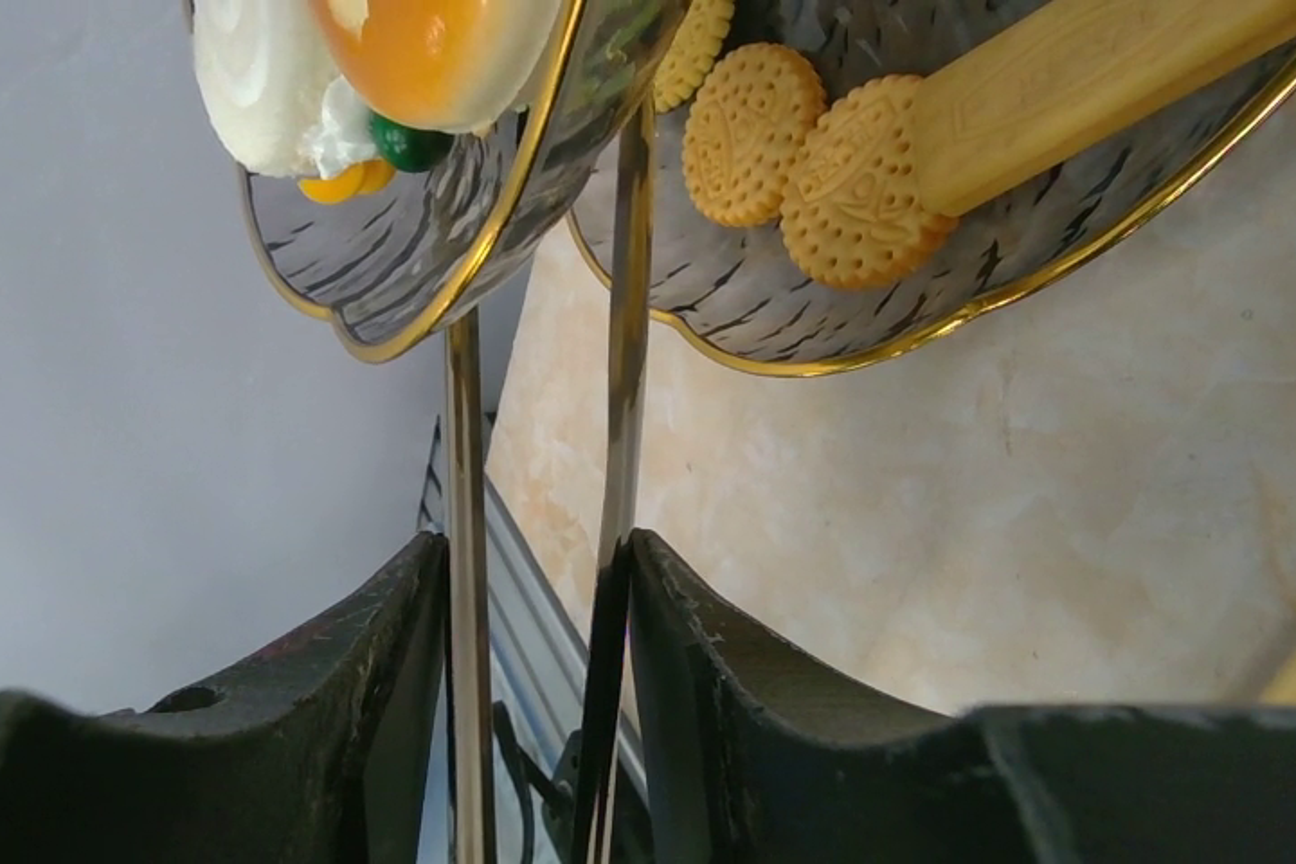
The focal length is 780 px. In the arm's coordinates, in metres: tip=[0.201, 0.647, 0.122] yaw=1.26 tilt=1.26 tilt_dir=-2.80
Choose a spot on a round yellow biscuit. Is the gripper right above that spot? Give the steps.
Round yellow biscuit: pixel (758, 103)
Going straight down, the gripper lands at: (890, 518)
Gap right in the picture ≈ -0.024 m
Gap up in the picture ≈ 0.109 m
Picture right, in the arm's axes = (cos(yaw), sin(yaw)) = (cos(1.26), sin(1.26)) = (0.306, 0.952)
Picture up, in the arm's axes = (-sin(yaw), cos(yaw)) = (-0.952, 0.306)
Move = gap right * picture right + gap up * picture up = -0.024 * (0.306, 0.952) + 0.109 * (-0.952, 0.306) = (-0.111, 0.011) m
New position = tip + move = (0.201, 0.647) + (-0.111, 0.011) = (0.090, 0.658) m
Distance to move = sqrt((-0.111)^2 + 0.011^2) = 0.112 m
Lined up (within 0.02 m)? 0.112 >= 0.02, so no
